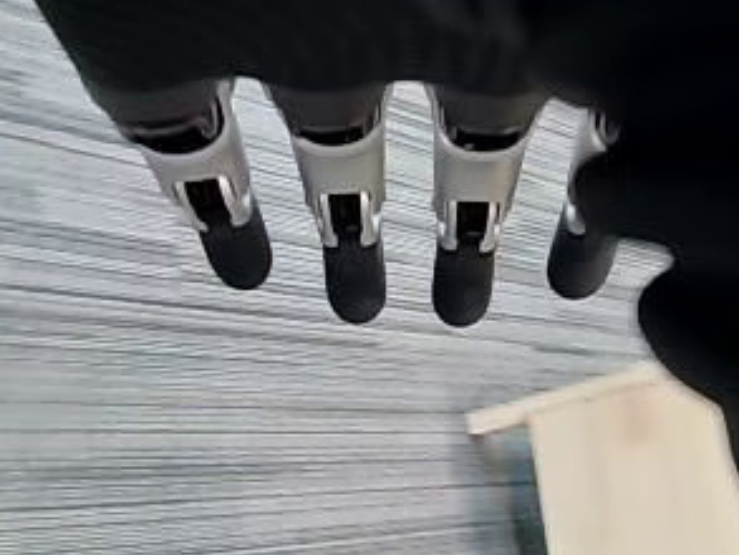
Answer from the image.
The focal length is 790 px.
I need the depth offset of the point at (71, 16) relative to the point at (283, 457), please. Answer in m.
-0.596 metres
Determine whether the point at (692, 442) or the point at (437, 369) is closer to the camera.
the point at (692, 442)
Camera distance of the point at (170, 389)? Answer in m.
0.643 metres
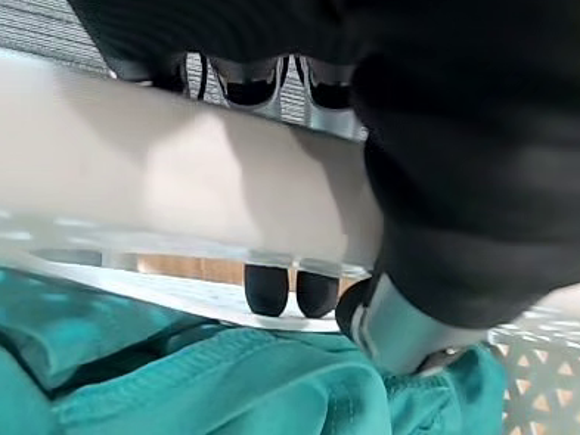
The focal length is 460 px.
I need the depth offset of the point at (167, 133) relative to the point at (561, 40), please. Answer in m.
0.036 metres
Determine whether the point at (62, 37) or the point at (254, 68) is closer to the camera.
the point at (254, 68)
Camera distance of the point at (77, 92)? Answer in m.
0.065 metres
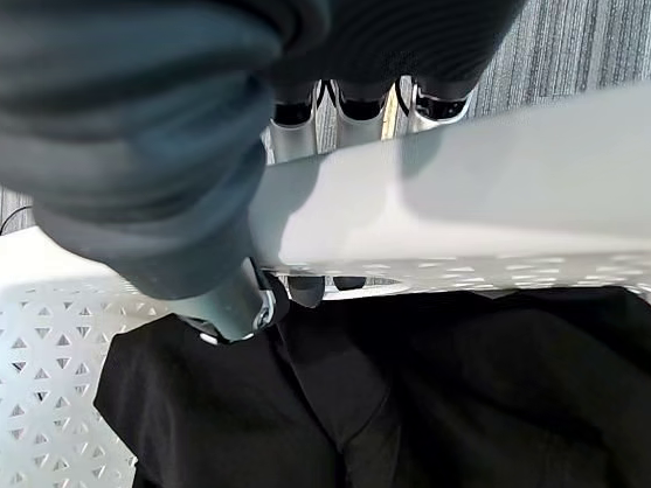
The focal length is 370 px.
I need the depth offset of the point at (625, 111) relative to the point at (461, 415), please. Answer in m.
-0.098 metres
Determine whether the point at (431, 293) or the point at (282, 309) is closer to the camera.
the point at (282, 309)
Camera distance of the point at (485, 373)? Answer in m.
0.168 metres
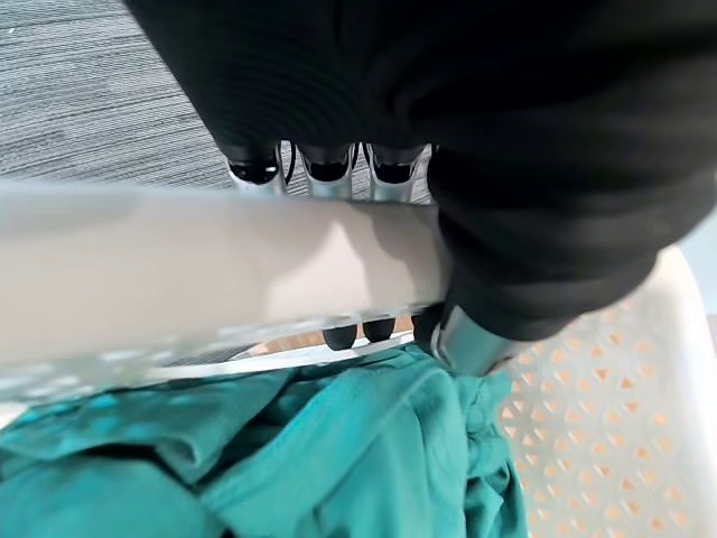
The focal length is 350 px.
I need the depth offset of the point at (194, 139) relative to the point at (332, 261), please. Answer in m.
0.570 metres
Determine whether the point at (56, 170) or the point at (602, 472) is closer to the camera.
the point at (602, 472)
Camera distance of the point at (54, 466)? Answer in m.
0.090 metres
